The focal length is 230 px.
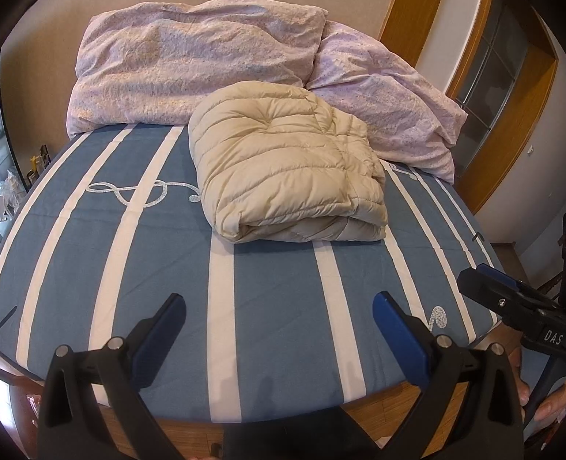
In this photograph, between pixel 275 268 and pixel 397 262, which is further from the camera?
pixel 397 262

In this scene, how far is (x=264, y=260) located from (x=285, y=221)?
45 mm

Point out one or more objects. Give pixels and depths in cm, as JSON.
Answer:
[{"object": "pillows", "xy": [193, 60], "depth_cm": 36.1}, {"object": "folded jacket", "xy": [287, 166], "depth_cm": 22.5}]

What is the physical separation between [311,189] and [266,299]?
0.116 meters

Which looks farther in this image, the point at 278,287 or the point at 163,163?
the point at 163,163

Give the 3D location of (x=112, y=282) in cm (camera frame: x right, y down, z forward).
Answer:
(-15.8, 4.9, 16.0)

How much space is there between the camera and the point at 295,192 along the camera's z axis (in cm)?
21.9

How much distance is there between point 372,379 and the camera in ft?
0.523

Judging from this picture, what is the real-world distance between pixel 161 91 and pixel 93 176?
25.7 centimetres

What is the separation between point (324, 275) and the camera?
9.11 inches

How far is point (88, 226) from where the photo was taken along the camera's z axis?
18.9 cm

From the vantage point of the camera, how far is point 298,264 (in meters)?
0.234

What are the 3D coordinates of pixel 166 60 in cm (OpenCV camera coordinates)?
(-25.8, -38.0, 34.5)

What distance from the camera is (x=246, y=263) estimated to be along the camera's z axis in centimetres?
22.0

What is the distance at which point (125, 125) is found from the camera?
38.3 cm

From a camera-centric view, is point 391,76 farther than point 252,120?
Yes

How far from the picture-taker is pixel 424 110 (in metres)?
0.468

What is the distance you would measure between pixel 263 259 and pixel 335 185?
10.9 centimetres
